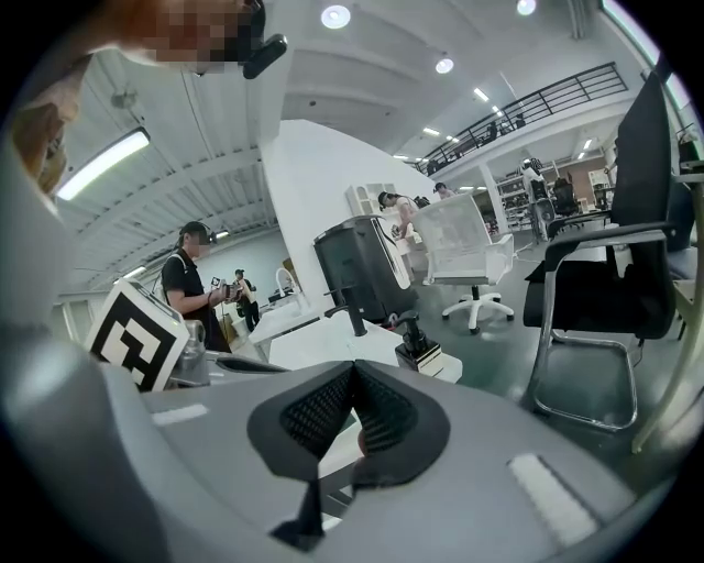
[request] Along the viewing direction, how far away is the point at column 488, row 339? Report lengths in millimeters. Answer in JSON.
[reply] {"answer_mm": 812}
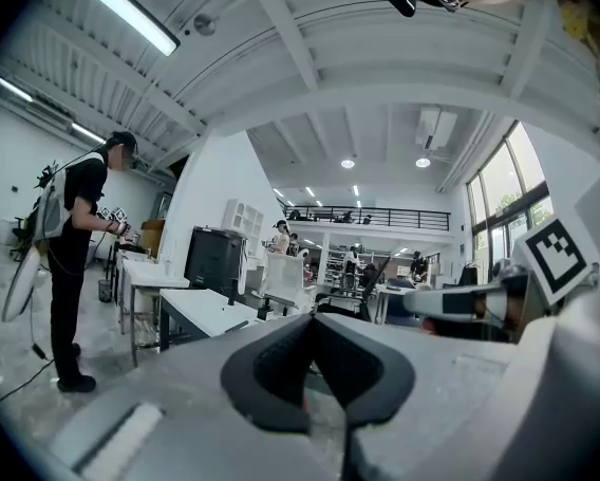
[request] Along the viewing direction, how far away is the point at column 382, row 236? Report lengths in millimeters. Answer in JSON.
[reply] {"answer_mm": 5431}
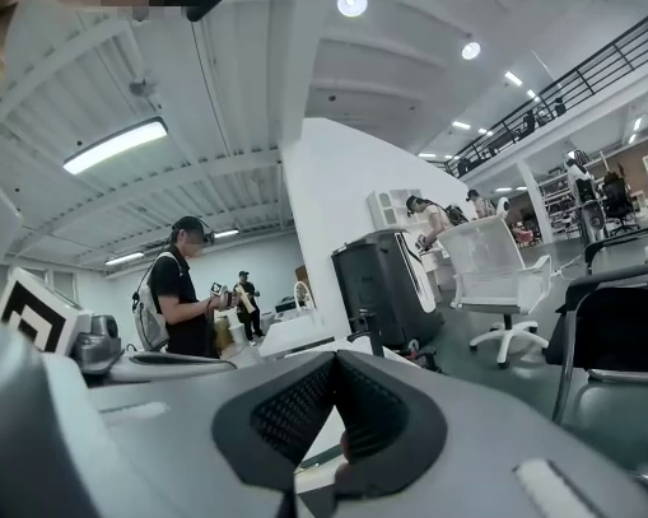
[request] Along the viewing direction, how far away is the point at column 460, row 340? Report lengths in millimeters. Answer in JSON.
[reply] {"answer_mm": 1230}
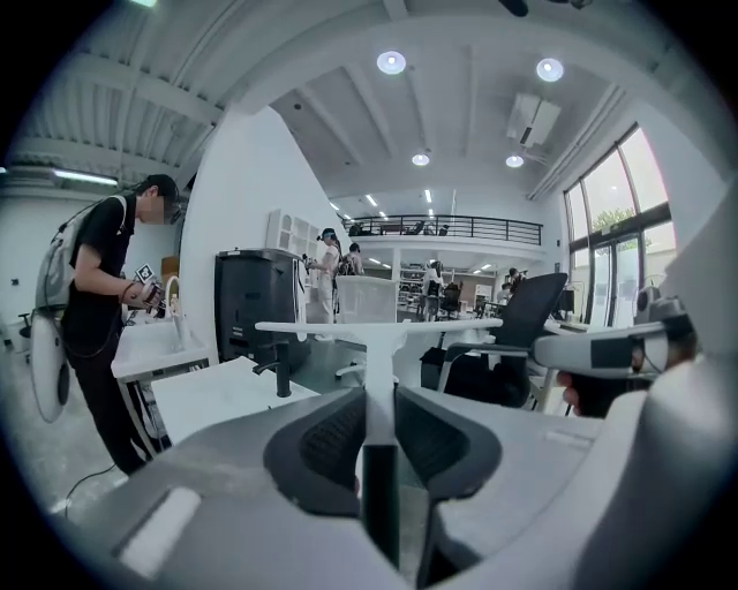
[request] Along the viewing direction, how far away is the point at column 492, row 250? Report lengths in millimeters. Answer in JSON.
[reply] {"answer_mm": 4572}
